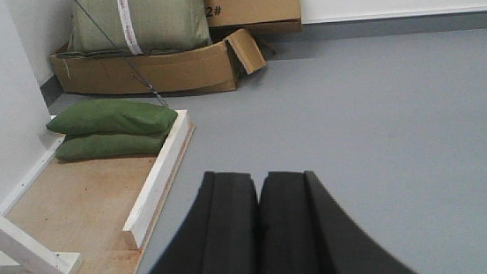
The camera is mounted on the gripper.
[request] What's the range from the camera to the green sack near [93, 115], in metres?
[reply] 1.63 metres.
[request] What is the longest measurement of the green sack near [93, 115], in metres?
[reply] 0.45 metres.
[request] Teleop here, how wide is the green sack near [93, 115] so I can set the jaws, in metres?
[reply] 0.13 metres.
